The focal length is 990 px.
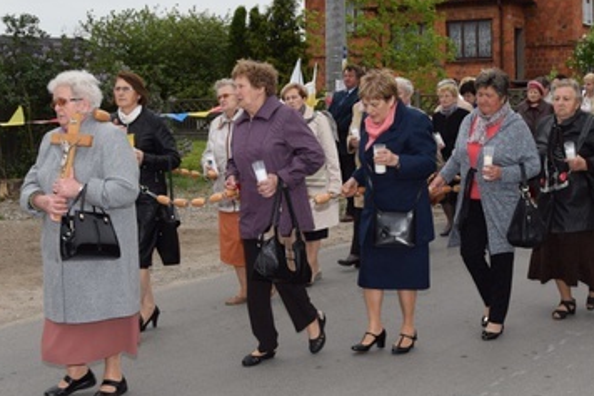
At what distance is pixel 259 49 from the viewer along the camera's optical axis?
41019mm

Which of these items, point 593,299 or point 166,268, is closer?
point 593,299

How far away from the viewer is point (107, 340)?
582 cm

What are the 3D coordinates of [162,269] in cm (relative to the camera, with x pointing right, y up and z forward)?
(-144, -77, 1080)

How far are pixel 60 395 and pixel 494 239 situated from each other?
9.88 ft

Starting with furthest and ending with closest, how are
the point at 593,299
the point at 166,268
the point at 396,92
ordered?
1. the point at 166,268
2. the point at 593,299
3. the point at 396,92

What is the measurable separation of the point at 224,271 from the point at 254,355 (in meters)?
3.88

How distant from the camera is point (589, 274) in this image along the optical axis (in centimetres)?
768

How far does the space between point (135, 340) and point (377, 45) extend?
2330cm

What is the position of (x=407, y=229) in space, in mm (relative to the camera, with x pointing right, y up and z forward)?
(740, -211, 6569)

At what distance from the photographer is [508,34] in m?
42.2

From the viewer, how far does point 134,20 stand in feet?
189

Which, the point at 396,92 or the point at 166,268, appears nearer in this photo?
the point at 396,92

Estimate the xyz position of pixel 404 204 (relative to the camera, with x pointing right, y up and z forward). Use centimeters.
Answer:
(72, -4, 661)

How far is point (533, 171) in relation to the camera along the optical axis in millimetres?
6799

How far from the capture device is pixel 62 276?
18.6ft

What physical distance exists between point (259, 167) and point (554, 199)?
2.67 meters

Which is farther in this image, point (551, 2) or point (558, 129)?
point (551, 2)

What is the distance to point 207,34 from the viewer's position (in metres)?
55.4

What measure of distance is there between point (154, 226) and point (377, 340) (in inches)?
73.4

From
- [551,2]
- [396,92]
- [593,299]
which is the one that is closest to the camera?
[396,92]

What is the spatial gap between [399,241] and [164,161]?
6.48 ft

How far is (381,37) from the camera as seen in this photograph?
2874 centimetres
